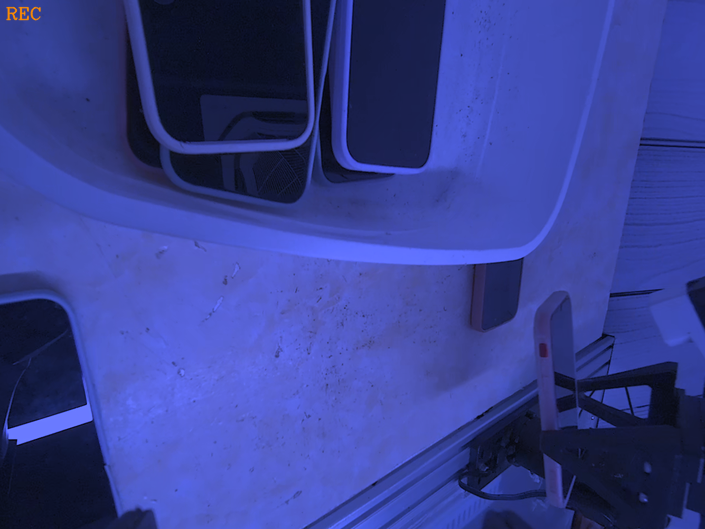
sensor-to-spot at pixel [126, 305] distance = 6.9 in
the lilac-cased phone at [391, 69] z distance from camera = 8.9 in
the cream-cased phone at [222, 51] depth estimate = 6.0 in
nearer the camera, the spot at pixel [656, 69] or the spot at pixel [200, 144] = the spot at pixel [200, 144]
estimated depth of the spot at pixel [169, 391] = 7.7 in
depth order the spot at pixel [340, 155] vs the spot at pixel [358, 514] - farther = the spot at pixel [358, 514]
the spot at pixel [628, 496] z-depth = 10.1 in
